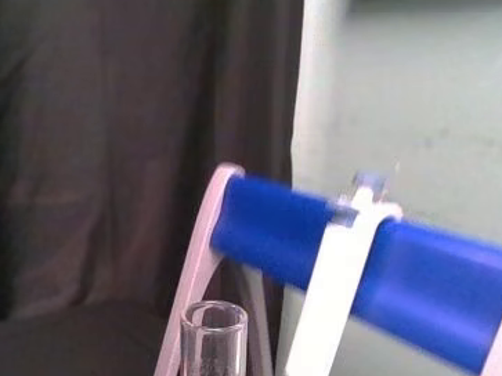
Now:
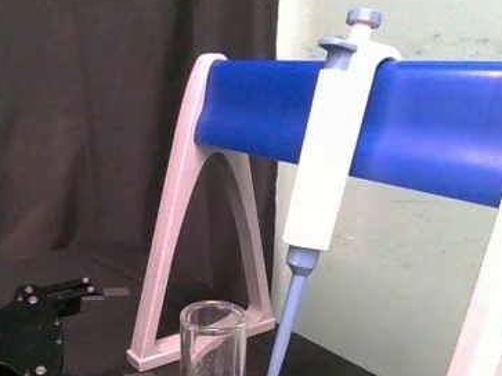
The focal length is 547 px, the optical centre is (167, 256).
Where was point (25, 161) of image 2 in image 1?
[49, 224]
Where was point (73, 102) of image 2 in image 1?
[97, 171]
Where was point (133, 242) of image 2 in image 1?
[147, 301]
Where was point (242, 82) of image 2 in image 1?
[257, 202]
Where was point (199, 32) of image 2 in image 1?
[220, 107]
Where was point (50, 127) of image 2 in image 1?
[74, 194]
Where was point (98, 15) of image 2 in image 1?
[125, 91]
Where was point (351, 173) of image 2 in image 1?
[351, 315]
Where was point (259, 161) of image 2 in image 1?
hidden
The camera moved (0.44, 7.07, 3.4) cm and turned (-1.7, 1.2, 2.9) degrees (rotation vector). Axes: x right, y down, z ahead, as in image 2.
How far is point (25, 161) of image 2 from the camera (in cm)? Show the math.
Same point in image 1: (49, 224)
Lens distortion: small
Without the rotation = (49, 224) rotated by (1.7, -1.2, -2.9) degrees = (35, 214)
Disparity in y = 214 - 161 = 53 px
Pixels from centre = 214 - 256 = -42 px
Depth = (focal length * move down - pixels from centre * move ahead) / disparity = (547 * 7.07 - (-42) * 3.4) / 53 = (3867.29 - (-142.8)) / 53 = 4010.09 / 53 = 75.7 cm
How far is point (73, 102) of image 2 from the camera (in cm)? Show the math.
Same point in image 1: (97, 171)
Lens distortion: small
Without the rotation = (97, 171) rotated by (1.7, -1.2, -2.9) degrees = (80, 158)
Disparity in y = 158 - 102 = 56 px
Pixels from centre = 158 - 256 = -98 px
Depth = (focal length * move down - pixels from centre * move ahead) / disparity = (547 * 7.07 - (-98) * 3.4) / 56 = (3867.29 - (-333.2)) / 56 = 4200.49 / 56 = 75.0 cm
